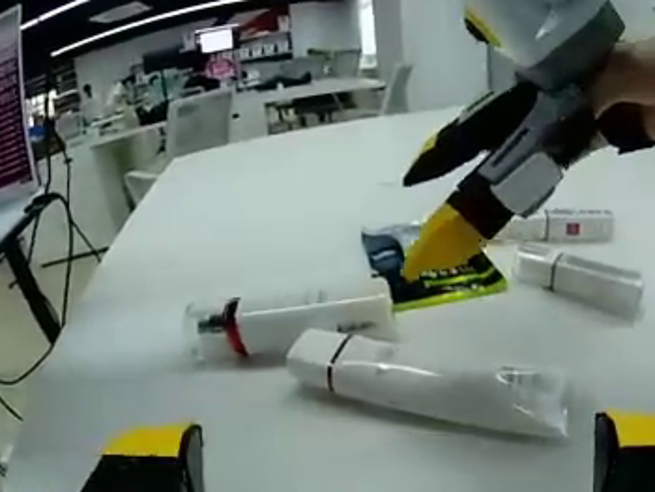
Query: I need the actual distance from the surface at (x=543, y=317) to the long white tube at pixel (x=429, y=390), not the on-screen one. Measure in mm.
Result: ~134 mm.
Query: please estimate depth for the green-and-black sachet at pixel (x=446, y=281)
Measure in mm.
Result: ~352 mm.
Query: I'm wondering how far the small tube at pixel (x=562, y=225) is from the small white bottle at pixel (x=581, y=281). Measure in mm.
Result: ~107 mm.
Query: Find how much deeper the small tube at pixel (x=562, y=225) is than the long white tube at pixel (x=429, y=390) in this image. Measure in mm.
Result: ~148 mm.
Query: Depth order question: does the small white bottle at pixel (x=581, y=281) come after the surface at (x=425, y=214) going away from the camera? Yes or no?
Result: No.
